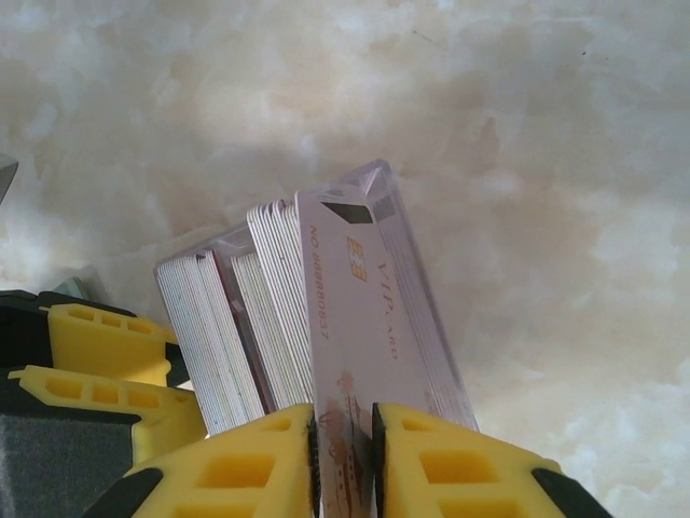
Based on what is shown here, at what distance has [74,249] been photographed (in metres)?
0.23

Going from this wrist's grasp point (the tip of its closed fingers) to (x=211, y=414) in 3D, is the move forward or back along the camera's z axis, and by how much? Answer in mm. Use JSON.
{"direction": "forward", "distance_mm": 49}

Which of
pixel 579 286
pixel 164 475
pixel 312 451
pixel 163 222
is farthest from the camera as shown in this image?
pixel 163 222

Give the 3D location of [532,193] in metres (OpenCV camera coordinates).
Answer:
(0.072, -0.027, 0.162)

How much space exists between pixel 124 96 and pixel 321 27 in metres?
0.11

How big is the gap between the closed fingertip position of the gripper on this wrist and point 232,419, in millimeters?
63

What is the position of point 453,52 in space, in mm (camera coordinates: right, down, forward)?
(43, -84, 167)

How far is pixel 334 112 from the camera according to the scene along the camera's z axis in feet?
0.60

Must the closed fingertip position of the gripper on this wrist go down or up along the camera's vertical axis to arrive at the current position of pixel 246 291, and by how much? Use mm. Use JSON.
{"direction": "up", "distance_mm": 27}

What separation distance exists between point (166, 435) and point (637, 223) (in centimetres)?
17.8

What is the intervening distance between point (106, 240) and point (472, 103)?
0.19 metres

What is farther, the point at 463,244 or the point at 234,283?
the point at 463,244

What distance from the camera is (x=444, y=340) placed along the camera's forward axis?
17.5cm

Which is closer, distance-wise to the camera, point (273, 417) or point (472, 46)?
point (273, 417)

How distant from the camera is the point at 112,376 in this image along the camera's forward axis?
0.18 metres

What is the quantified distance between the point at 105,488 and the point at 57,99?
7.96 inches

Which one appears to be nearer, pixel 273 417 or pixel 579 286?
pixel 273 417

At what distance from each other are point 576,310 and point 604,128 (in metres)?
0.07

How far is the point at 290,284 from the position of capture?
0.394ft

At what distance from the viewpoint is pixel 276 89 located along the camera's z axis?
18.9 centimetres

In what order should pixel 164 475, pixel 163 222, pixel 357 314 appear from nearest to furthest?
pixel 164 475 < pixel 357 314 < pixel 163 222

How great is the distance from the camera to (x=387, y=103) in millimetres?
175

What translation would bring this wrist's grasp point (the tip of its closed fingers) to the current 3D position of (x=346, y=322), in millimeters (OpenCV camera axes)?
(0, -22, 7)

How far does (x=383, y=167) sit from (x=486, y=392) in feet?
0.33

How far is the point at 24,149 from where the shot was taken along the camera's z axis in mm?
234

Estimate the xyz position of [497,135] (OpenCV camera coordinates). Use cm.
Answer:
(5.9, -5.0, 16.4)

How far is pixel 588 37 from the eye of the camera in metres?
0.15
